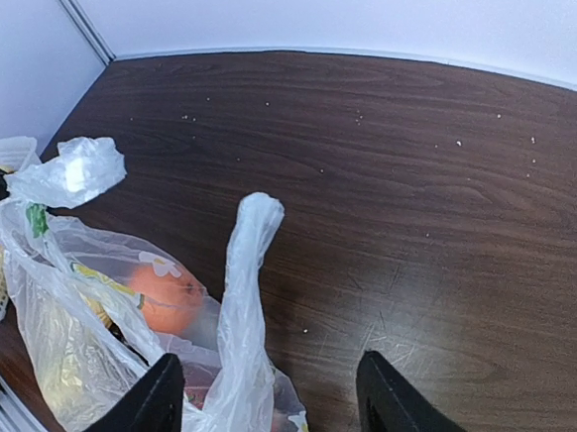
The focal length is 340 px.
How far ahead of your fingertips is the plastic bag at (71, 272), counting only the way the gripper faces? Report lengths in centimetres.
9.3 cm

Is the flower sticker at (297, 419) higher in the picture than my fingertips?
no

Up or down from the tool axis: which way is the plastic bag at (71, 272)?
down

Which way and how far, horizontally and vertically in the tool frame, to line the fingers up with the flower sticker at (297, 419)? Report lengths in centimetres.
right 2.9 cm, down 21.3 cm

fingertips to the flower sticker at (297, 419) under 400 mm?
yes

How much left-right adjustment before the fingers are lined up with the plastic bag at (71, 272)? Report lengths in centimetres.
left 12.9 cm

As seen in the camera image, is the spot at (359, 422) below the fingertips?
yes

